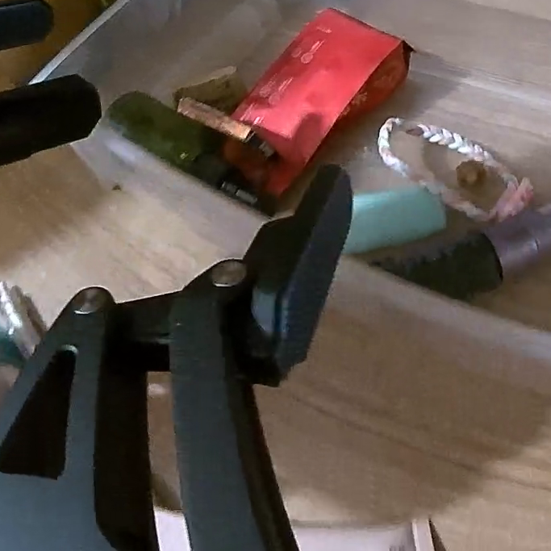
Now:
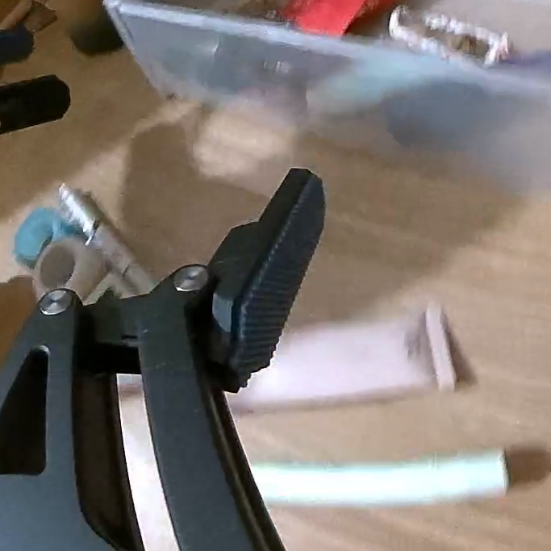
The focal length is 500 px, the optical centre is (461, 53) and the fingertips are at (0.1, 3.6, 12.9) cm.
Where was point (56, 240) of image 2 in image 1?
out of view
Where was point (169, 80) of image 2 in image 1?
[114, 168]
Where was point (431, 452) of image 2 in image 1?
out of view
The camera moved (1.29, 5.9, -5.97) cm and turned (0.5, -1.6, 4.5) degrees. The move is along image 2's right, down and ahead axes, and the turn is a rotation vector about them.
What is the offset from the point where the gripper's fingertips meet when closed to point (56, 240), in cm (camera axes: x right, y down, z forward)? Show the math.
Same point in image 1: out of view, so can't triangulate
Depth by eye: about 17.0 cm
Right of the camera: about -19.7 cm
Down from the camera: about 9.1 cm
From the fingertips = (right, down, depth) - fingertips = (-19.7, 9.1, 17.0) - (0.1, 3.6, 12.9) = (-19.8, 5.5, 4.1) cm
Between the fingers? no
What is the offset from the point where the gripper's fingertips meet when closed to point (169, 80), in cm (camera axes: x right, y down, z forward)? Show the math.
Same point in image 1: (114, 168)
Lens distortion: too large to triangulate
Depth by eye: about 26.4 cm
Right of the camera: about -17.6 cm
Down from the camera: about 1.6 cm
From the fingertips = (right, down, depth) - fingertips = (-17.6, 1.6, 26.4) - (0.1, 3.6, 12.9) = (-17.7, -2.0, 13.5) cm
Between the fingers? no
